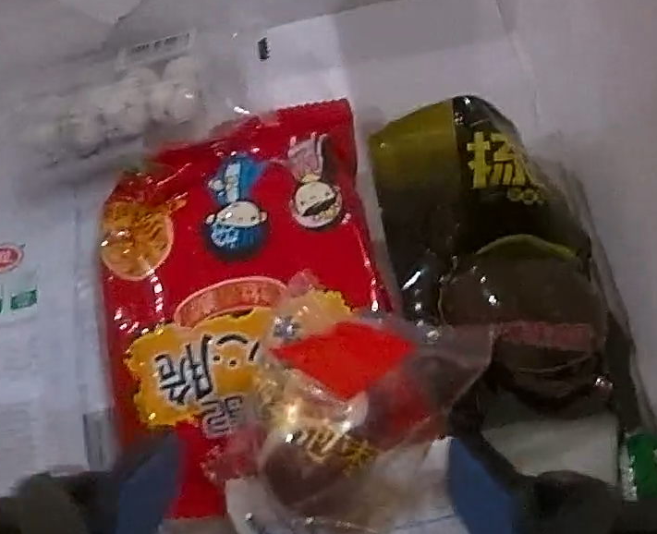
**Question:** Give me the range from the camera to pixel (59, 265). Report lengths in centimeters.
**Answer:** Roughly 22.0 cm.

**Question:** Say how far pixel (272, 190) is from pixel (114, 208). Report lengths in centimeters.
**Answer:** Roughly 4.9 cm.

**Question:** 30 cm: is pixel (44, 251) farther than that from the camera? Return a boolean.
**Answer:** False

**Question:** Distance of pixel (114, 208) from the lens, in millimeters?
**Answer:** Roughly 199 mm.

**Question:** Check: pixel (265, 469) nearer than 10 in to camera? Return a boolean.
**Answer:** True

